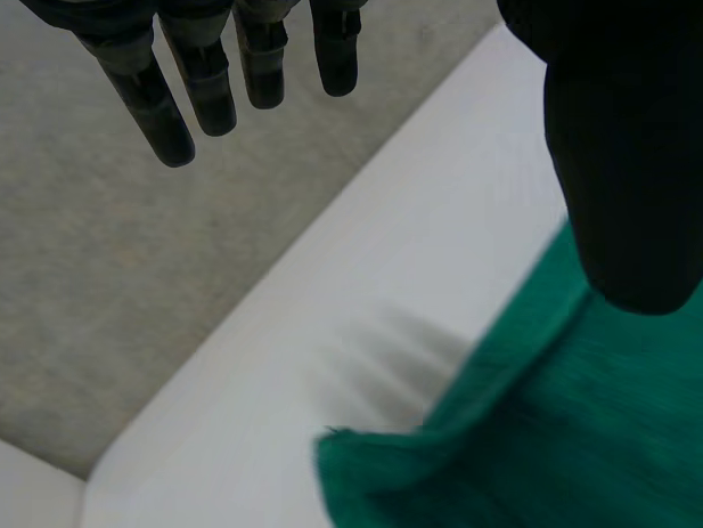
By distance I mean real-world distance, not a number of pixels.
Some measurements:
(1) How far off is the spot at 90,348 from the spot at 185,392?
Solution: 0.142 m.
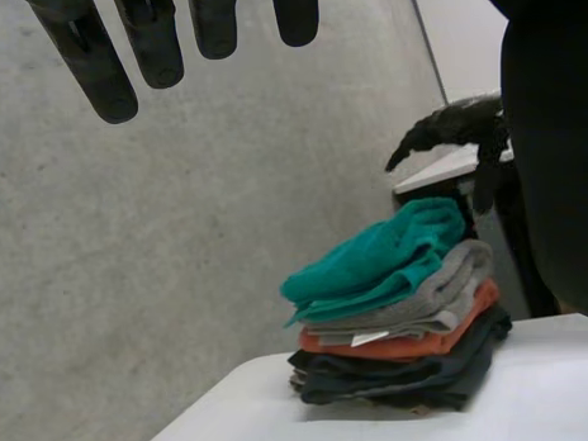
(2) How far off is the spot at 392,89 from the spot at 409,160?
Solution: 0.303 m.
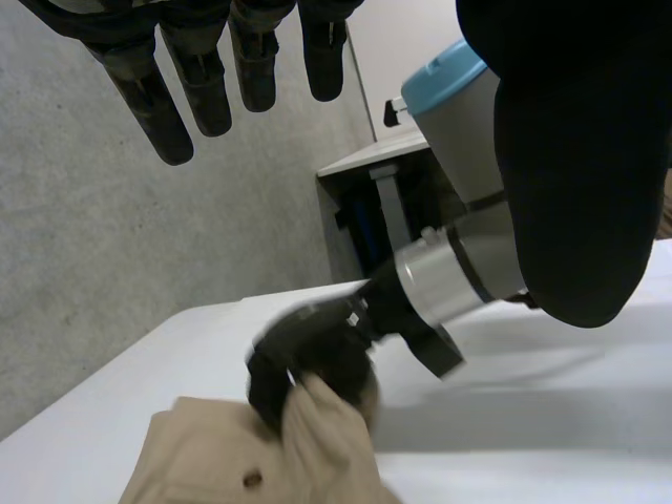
(3) How far off is the spot at 238,280 from the spot at 9,236?
Solution: 0.587 m.
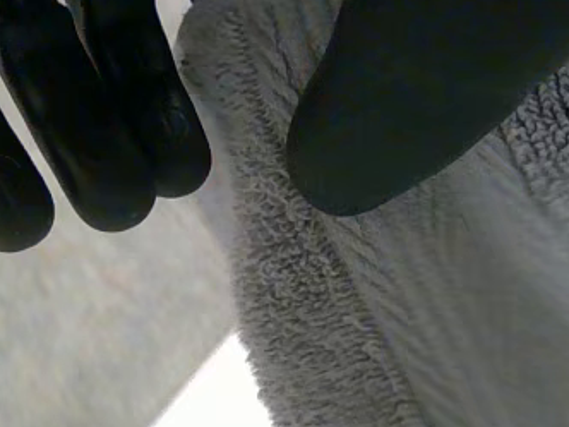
(4) How far off is the spot at 155,342 from the spot at 60,306?
Solution: 0.115 m.
